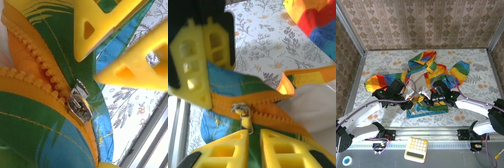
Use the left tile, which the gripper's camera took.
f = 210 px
the metal slider at (78, 105) depth ... 7.7 cm.
farther item, the point at (83, 91) vs the point at (155, 14) ... The point at (155, 14).
real distance the point at (5, 99) to the metal slider at (78, 105) ... 2.5 cm.
